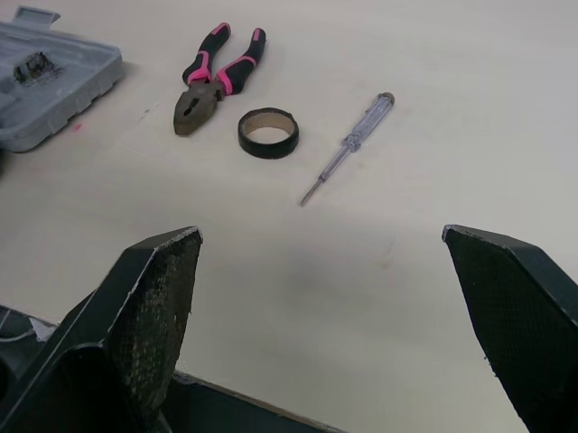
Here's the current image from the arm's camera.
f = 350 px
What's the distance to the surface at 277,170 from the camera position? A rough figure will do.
23 centimetres
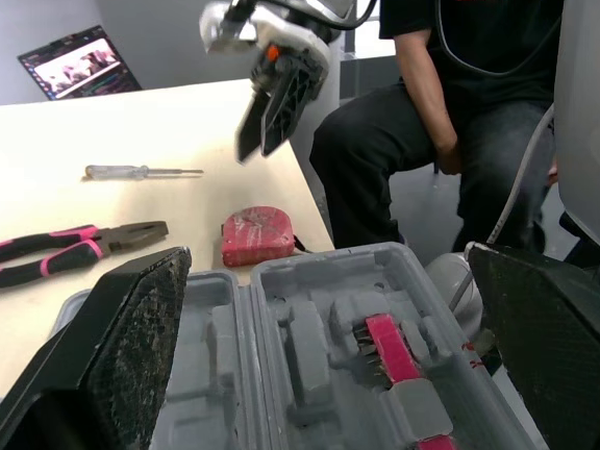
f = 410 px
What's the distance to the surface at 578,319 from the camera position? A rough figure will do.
7 centimetres
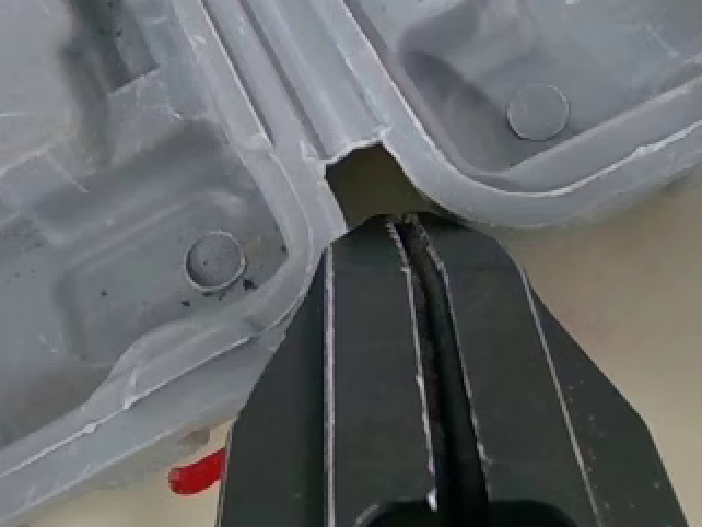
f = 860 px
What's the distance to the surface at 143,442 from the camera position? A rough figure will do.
9 centimetres
